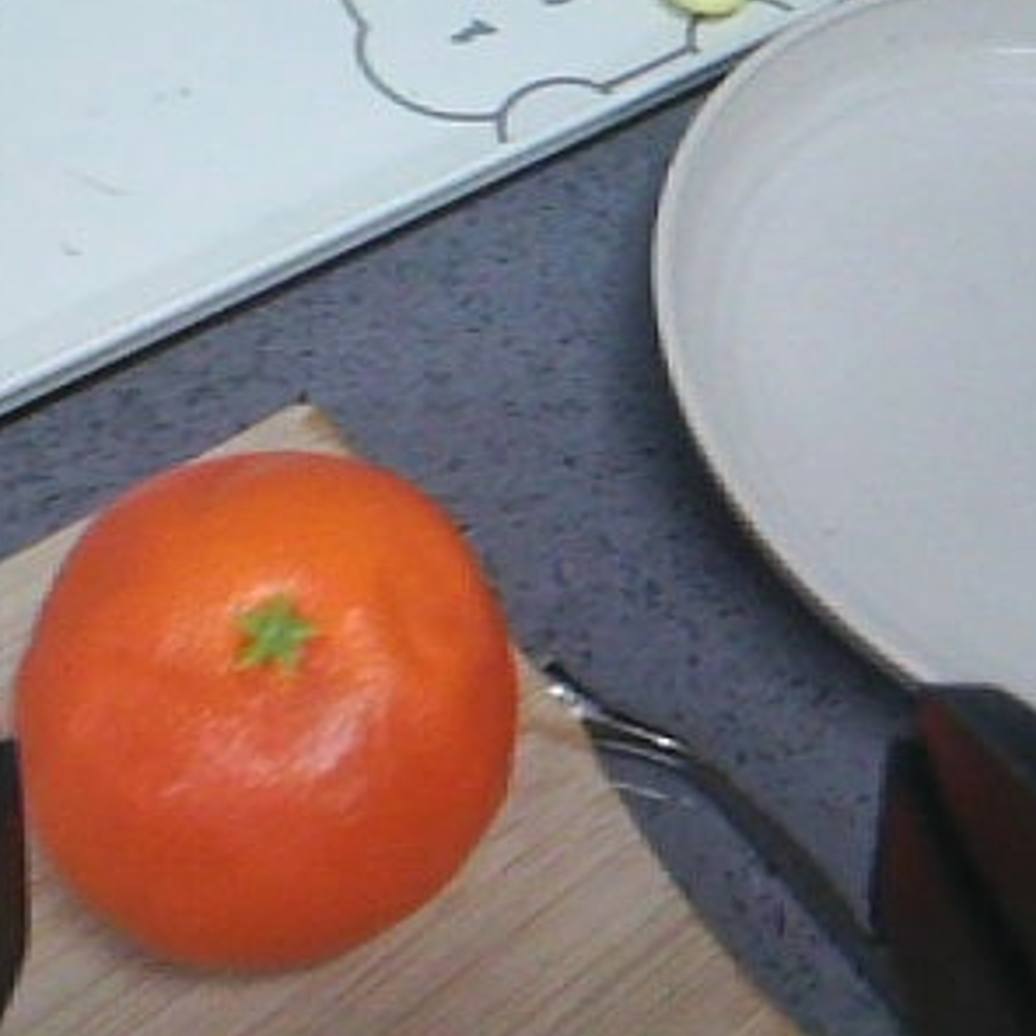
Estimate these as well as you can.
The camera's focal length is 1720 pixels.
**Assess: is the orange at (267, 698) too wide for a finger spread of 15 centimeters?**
no

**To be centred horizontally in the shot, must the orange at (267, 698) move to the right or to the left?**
right

